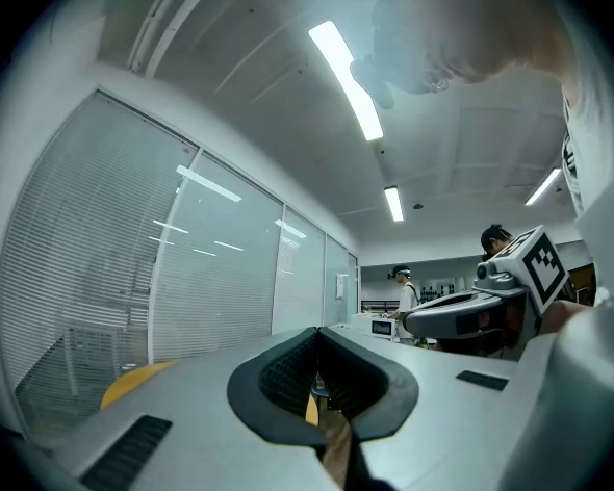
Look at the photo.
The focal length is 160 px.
| additional distance point (374, 218) beyond point (332, 130) | 203 cm. |
| lens-to-point (210, 344) distance | 105 cm. |
| distance between point (332, 130) and point (374, 218) | 279 cm. |
| point (446, 273) distance from viewpoint | 404 cm. |
| camera-to-point (429, 157) distance | 249 cm. |
| point (381, 252) depth from viewpoint | 435 cm. |
| 3D distance between point (429, 157) and point (381, 252) | 278 cm. |
